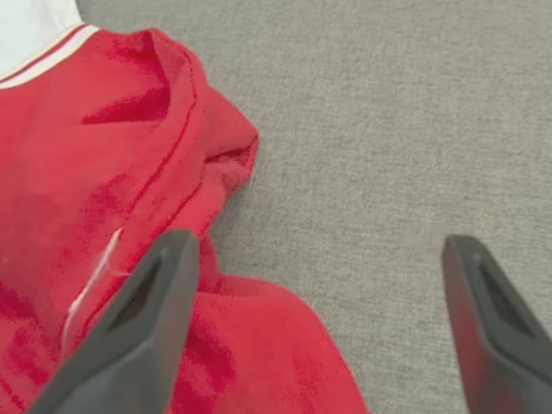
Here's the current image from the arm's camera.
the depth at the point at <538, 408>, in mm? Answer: Around 74 mm
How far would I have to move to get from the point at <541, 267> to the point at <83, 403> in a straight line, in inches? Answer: Around 8.2 in
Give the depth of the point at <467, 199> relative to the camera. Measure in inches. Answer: Around 10.2 in
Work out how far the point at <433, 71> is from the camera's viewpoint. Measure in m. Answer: Around 0.307 m
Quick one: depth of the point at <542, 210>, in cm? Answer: Around 25.3 cm
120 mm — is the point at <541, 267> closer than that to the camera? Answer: No
